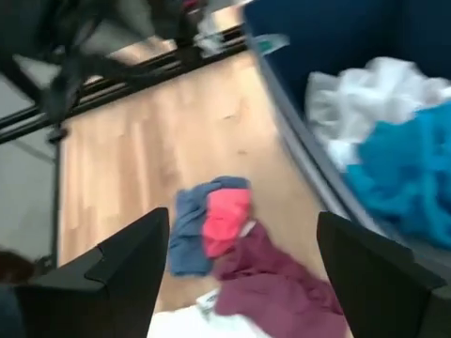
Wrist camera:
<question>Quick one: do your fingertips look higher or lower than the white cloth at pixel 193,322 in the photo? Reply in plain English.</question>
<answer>In the photo, the fingertips appear higher than the white cloth at pixel 193,322.</answer>
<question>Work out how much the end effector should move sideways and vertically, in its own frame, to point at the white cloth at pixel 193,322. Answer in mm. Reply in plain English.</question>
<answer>It's 48 millimeters left and 325 millimeters down in the gripper's frame.</answer>
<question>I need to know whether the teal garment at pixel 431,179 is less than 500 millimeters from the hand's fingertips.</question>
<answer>yes</answer>
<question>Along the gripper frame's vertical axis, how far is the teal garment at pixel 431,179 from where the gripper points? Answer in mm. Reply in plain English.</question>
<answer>Move 45 millimeters down.</answer>
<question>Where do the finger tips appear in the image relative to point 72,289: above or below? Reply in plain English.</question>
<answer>The finger tips appear above point 72,289 in the image.</answer>
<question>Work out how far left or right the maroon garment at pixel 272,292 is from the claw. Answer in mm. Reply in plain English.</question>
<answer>It's 67 millimeters right.</answer>
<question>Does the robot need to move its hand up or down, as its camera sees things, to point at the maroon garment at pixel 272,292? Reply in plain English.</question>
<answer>It's down.</answer>
